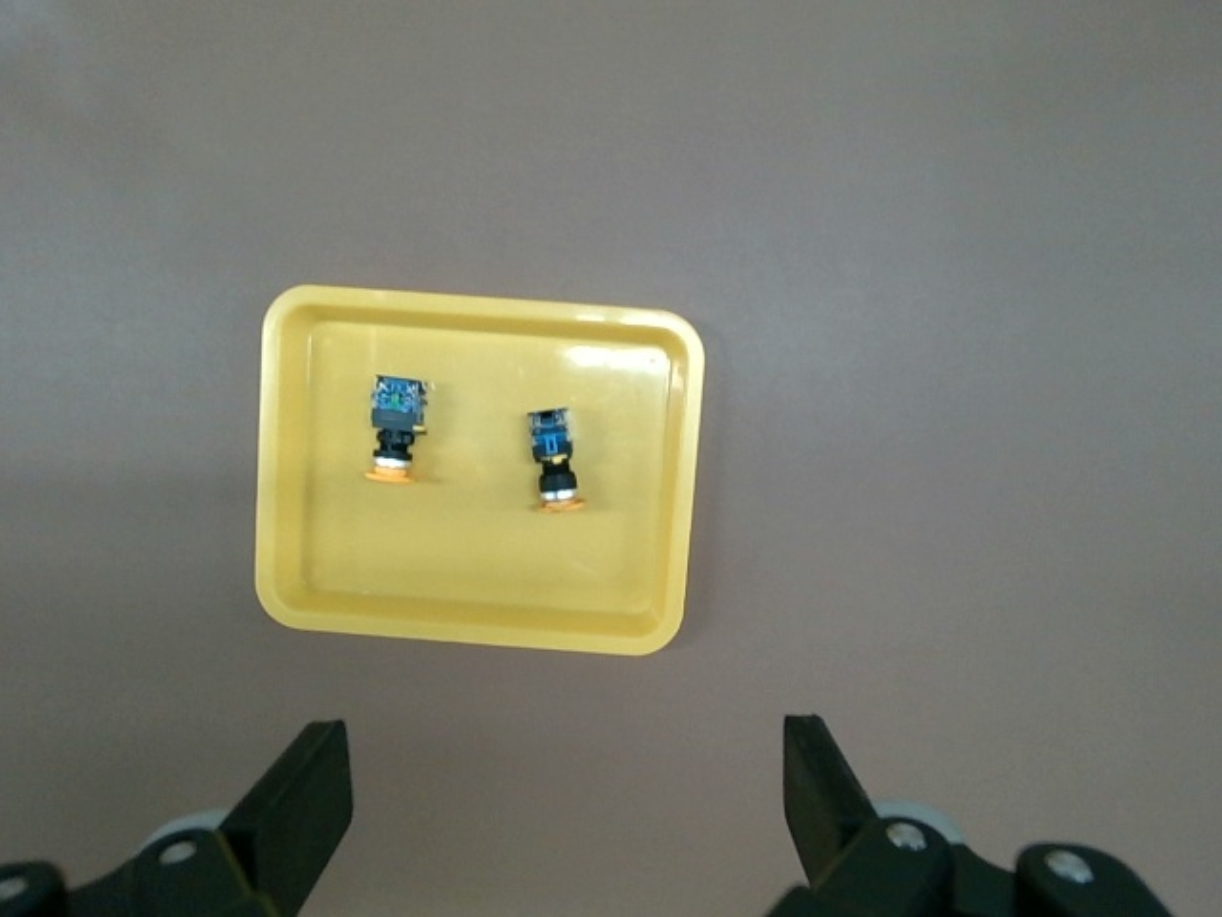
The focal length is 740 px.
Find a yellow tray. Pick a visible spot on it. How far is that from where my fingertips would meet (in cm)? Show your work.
Where the fingertips would meet: pixel (566, 730), depth ≈ 16.4 cm
Yellow tray: pixel (451, 554), depth ≈ 59.3 cm
Ahead = object depth - fingertip depth = 59.3 - 16.4 = 42.9 cm
Right of the fingertips ≈ -12.1 cm
Down from the fingertips ≈ 1.5 cm
Total distance = √(ahead² + right² + down²) = √(42.9² + (-12.1)² + 1.5²) = 44.6 cm
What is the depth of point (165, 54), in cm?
55.9
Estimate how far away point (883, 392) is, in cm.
57.4
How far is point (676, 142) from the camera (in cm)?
55.9
